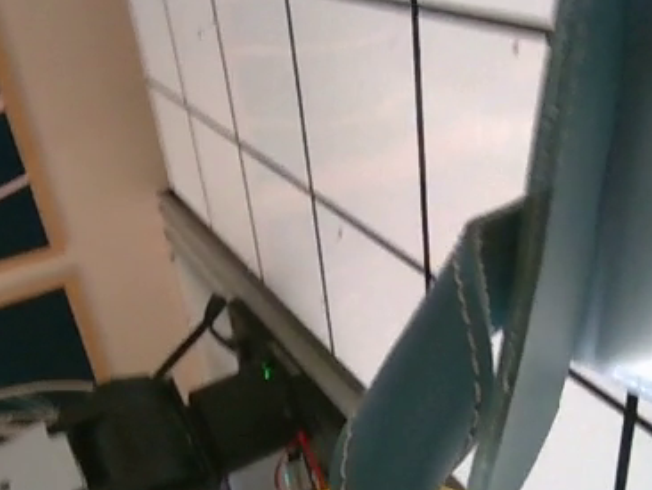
sensor-to-point (300, 426) distance (millimetres) = 457
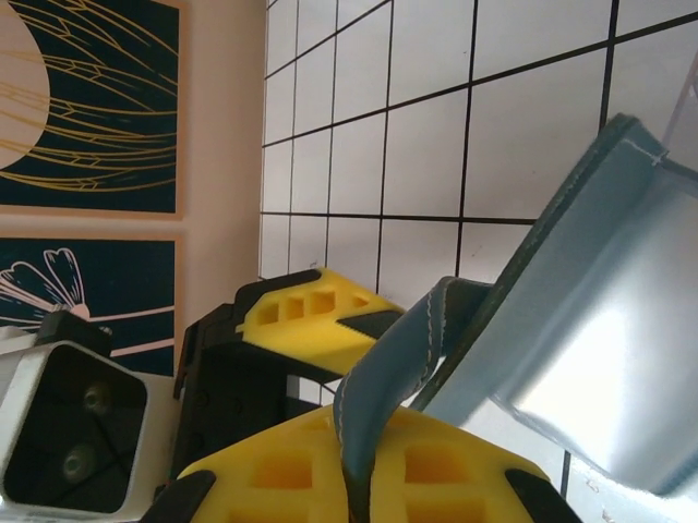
sensor-to-point (472, 57) distance (millimetres) = 315
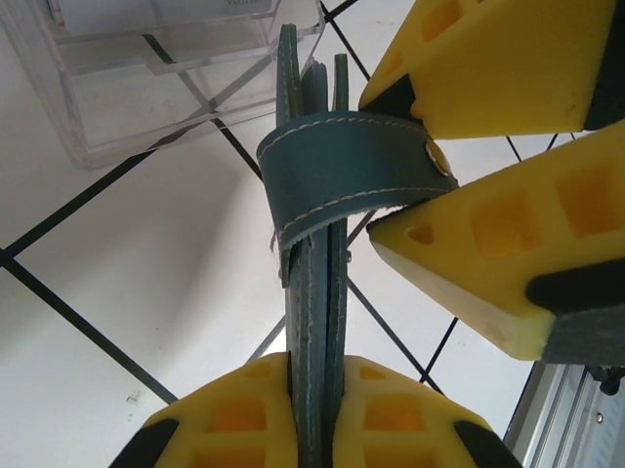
sensor-to-point (509, 297) distance (millimetres) = 57
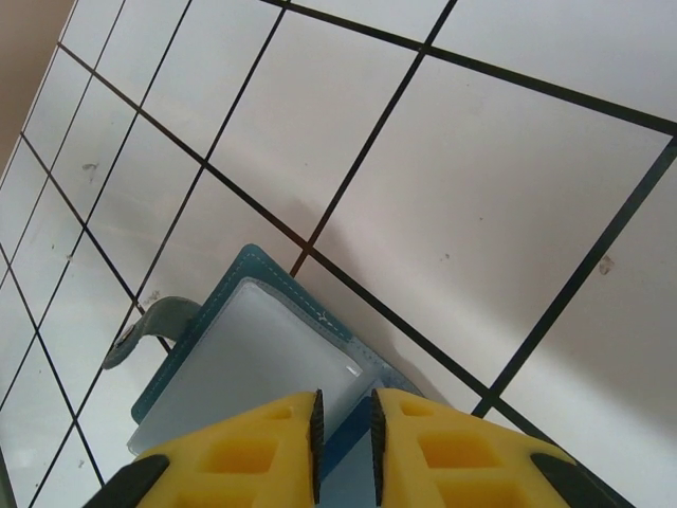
sensor-to-point (161, 220) distance (millimetres) = 265
